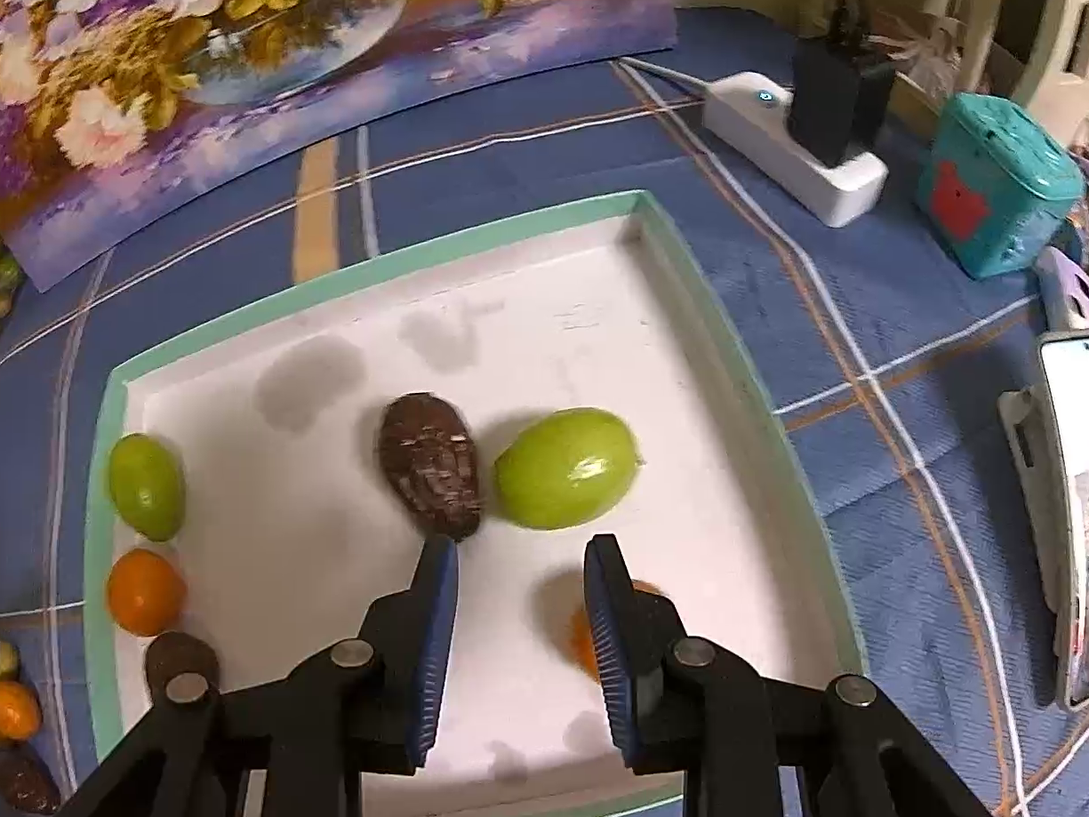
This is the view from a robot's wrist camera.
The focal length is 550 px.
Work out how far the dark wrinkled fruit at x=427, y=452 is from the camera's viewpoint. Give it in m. 0.188 metres
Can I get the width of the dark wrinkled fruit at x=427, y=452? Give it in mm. 33 millimetres
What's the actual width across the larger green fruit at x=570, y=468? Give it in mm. 48 millimetres
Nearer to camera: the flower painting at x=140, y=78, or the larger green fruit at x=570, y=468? the larger green fruit
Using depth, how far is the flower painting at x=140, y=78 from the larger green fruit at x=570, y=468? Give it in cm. 39.4 centimetres
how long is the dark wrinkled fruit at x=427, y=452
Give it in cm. 5.5 centimetres
